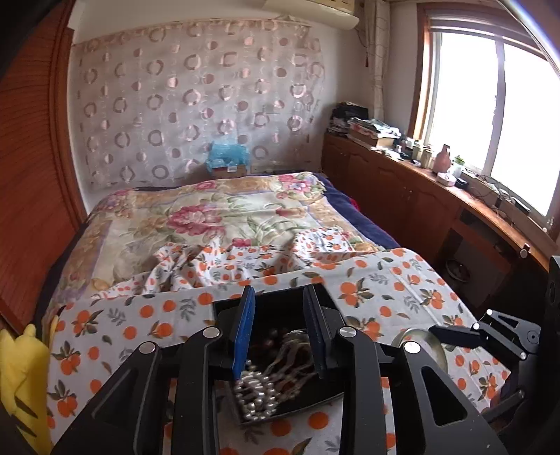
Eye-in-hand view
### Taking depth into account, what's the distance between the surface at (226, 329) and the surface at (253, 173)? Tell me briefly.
Straight-line distance, the surface at (226, 329) to the surface at (253, 173): 6.5 ft.

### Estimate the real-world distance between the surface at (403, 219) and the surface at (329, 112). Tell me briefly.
Measured point to point, the surface at (403, 219) and the surface at (329, 112) are 4.3 ft apart.

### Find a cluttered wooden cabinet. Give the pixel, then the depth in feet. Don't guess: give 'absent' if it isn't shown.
(403, 188), 4.2 ft

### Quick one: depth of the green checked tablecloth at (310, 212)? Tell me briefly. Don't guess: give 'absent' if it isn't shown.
absent

